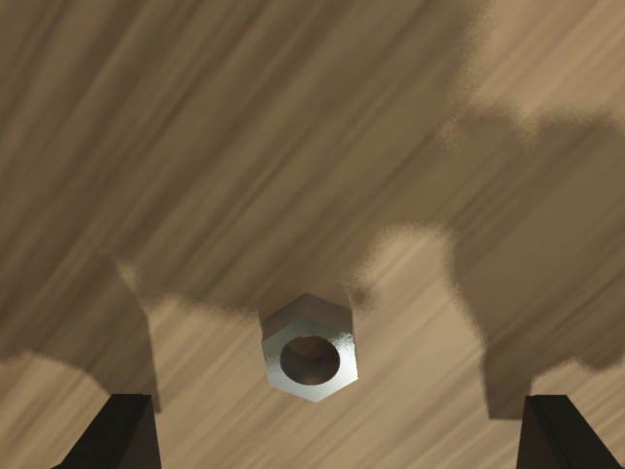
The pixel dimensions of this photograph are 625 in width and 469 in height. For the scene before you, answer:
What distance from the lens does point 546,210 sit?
0.102m

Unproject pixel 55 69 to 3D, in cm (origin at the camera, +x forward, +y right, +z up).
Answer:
(9.6, -4.1, 2.6)

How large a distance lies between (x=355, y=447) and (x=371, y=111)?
7.0 cm

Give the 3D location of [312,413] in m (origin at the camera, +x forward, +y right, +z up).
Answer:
(0.122, 0.000, -0.036)

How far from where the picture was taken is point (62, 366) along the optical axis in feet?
0.394

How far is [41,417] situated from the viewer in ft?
0.412

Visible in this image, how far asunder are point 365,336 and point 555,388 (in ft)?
0.127

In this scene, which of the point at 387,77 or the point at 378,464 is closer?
the point at 387,77

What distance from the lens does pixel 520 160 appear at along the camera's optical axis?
0.098 metres

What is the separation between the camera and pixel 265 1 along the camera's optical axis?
9.0 centimetres

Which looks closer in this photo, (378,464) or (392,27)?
(392,27)

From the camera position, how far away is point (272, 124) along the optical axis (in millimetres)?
98

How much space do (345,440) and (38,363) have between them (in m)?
0.063

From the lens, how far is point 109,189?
104mm

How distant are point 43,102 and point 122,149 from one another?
1.4 cm

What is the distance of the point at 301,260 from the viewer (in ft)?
0.354

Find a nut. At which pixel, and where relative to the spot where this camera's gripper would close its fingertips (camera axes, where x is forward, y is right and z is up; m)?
[308, 369], offset (0.004, -0.005, 0.013)
